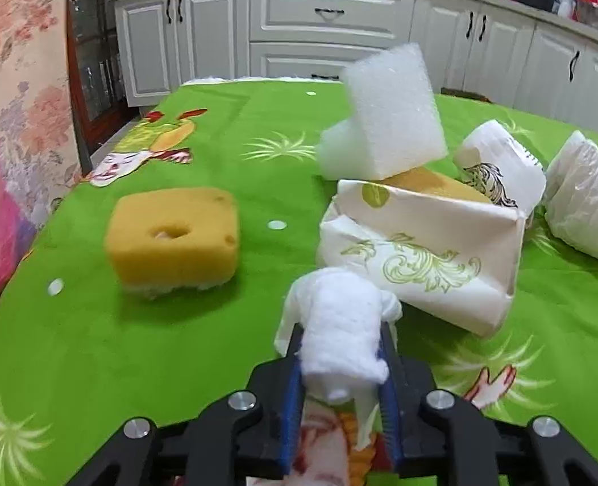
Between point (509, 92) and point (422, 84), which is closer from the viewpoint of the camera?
point (422, 84)

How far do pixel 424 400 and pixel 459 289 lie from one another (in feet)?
0.199

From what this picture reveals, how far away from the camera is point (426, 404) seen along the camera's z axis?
0.237 ft

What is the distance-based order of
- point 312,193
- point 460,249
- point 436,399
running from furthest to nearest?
point 312,193 > point 460,249 > point 436,399

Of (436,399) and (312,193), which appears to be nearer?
(436,399)

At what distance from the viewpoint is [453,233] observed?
0.130m

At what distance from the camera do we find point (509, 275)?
0.117 metres

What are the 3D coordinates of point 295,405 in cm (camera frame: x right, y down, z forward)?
(-0.2, 4.1, 8.2)

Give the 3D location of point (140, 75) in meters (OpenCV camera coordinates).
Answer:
(-0.890, -0.902, 1.626)

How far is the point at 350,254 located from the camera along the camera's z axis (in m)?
0.144

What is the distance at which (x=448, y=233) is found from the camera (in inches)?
5.16

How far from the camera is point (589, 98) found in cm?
81.4

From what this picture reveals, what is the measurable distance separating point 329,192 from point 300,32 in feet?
4.856

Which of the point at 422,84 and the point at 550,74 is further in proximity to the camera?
the point at 550,74

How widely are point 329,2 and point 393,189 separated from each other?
1537 millimetres

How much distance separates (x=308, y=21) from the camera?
135.1 centimetres

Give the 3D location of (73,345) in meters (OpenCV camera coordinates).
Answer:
(-0.119, 0.051, 0.149)

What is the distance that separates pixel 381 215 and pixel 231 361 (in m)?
0.091

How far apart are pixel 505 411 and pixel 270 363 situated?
107 millimetres

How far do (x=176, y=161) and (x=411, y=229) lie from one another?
205mm

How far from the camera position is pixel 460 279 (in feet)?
0.407

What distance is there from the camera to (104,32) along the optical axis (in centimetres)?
156.5

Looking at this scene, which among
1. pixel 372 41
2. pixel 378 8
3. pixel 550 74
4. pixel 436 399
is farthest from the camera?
pixel 372 41
